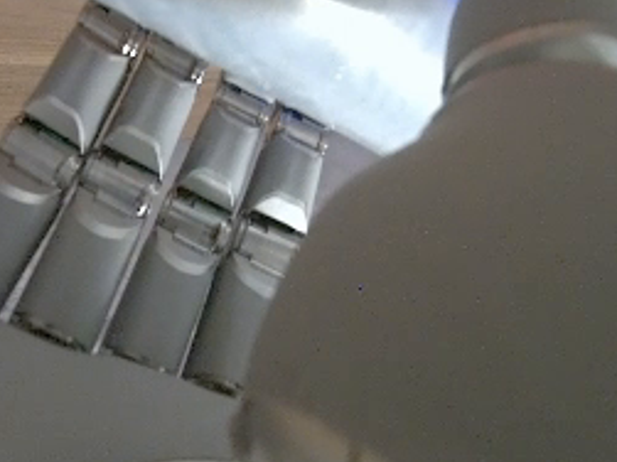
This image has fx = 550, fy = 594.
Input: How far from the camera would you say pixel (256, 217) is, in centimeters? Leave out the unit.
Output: 11.8
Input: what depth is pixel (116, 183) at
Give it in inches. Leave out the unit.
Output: 4.0
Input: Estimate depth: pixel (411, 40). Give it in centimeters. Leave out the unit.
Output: 12.2
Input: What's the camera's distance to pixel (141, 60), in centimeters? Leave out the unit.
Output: 11.0
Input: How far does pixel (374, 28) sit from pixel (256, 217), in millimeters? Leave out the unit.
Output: 42
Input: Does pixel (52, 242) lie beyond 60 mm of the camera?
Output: Yes
